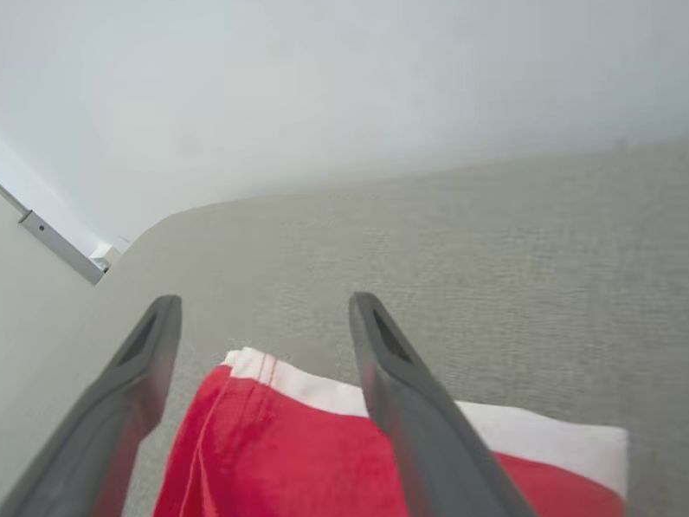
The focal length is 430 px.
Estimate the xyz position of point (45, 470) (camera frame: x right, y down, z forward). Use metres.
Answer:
(-0.045, 0.032, 0.056)

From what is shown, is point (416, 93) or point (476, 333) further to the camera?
point (416, 93)

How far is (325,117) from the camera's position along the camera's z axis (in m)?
0.528

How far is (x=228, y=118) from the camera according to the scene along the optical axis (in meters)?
0.582

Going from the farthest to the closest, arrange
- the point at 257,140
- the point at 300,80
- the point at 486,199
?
the point at 257,140
the point at 300,80
the point at 486,199

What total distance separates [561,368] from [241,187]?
1.835ft

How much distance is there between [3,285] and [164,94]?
730 millimetres

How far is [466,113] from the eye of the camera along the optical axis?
46.7cm

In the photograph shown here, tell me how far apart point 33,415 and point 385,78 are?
530mm

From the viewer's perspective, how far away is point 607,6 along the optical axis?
36.8 centimetres

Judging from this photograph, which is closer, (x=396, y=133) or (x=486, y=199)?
(x=486, y=199)

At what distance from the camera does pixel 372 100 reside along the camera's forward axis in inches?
19.42

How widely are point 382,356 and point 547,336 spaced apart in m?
0.154

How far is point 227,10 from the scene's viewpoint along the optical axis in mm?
481

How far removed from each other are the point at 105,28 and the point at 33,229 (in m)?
0.706

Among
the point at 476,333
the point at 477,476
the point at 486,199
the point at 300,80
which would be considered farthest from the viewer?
the point at 300,80

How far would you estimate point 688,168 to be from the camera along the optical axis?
0.265 meters

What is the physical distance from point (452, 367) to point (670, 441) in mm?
88

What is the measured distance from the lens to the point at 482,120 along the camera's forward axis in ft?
1.531

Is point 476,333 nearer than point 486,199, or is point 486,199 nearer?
point 476,333

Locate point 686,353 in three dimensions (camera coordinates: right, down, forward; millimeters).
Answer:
(137, 39, 185)

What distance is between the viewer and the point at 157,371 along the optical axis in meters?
0.083

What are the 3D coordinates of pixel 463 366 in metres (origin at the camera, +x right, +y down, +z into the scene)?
(0.059, 0.055, 0.221)
